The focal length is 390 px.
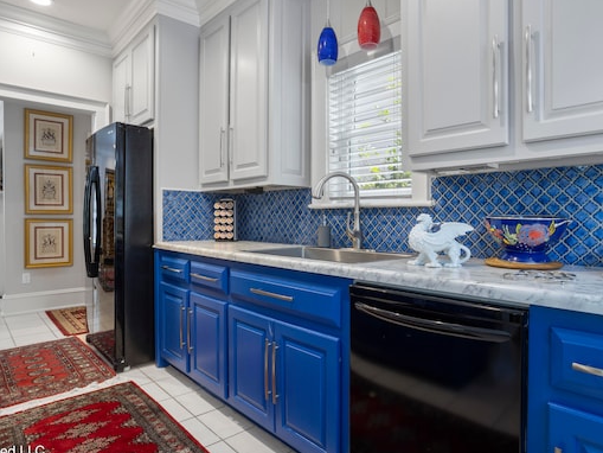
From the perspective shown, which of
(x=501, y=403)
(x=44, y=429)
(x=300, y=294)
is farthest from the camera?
(x=44, y=429)

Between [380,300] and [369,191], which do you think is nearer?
[380,300]

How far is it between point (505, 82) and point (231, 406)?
1.99 meters

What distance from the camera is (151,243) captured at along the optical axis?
2931 mm

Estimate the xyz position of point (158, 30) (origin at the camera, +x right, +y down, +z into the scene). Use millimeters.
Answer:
(-1034, -1421, 2883)

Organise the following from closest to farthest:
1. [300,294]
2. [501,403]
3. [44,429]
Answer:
1. [501,403]
2. [300,294]
3. [44,429]

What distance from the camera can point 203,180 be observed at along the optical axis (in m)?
3.04

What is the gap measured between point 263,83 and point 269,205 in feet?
2.98

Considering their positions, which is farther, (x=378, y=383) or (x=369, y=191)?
(x=369, y=191)

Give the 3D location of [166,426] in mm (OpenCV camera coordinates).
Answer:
(-690, 1025, 2071)

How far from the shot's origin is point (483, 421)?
105 cm

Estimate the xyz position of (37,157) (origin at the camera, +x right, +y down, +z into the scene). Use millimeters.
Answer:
(-3010, -794, 4635)

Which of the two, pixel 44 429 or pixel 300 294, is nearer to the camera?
pixel 300 294

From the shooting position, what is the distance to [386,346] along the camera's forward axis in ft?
4.28

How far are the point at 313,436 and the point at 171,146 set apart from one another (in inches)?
87.6

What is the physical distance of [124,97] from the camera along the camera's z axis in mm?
3369

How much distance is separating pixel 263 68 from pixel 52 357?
2694mm

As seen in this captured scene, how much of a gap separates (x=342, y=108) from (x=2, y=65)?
2.80 m

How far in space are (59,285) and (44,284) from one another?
153 mm

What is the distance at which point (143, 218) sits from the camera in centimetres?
288

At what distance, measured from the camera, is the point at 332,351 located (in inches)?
59.5

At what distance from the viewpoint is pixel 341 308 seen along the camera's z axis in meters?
1.48

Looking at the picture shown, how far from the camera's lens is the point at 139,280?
112 inches
